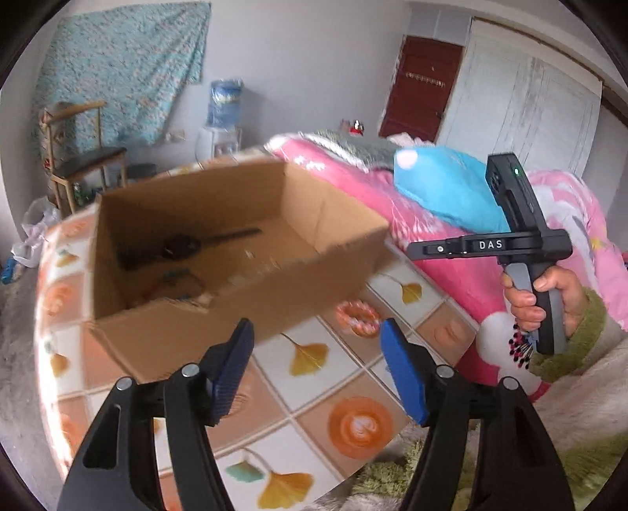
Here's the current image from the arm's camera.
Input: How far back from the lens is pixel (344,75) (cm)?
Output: Somewhere near 192.9 cm.
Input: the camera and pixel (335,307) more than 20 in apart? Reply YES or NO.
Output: NO
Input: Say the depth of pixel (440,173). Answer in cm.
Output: The camera is 52.2 cm from pixel (440,173).
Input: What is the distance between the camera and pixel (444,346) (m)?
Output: Somewhere near 0.281 m.
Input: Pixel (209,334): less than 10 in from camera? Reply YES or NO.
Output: YES
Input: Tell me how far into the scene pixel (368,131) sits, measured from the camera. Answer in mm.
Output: The depth is 2676 mm.
